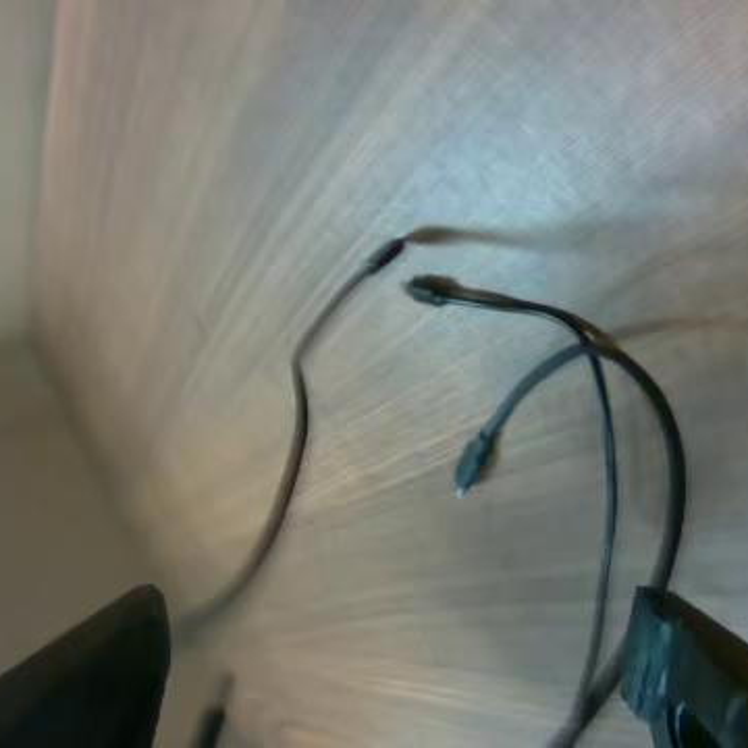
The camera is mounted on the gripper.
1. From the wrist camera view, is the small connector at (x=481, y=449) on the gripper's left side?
nope
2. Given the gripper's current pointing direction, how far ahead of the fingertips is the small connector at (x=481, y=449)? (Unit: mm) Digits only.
191
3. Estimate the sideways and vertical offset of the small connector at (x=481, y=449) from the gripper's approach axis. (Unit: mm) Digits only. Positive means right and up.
(32, -87)
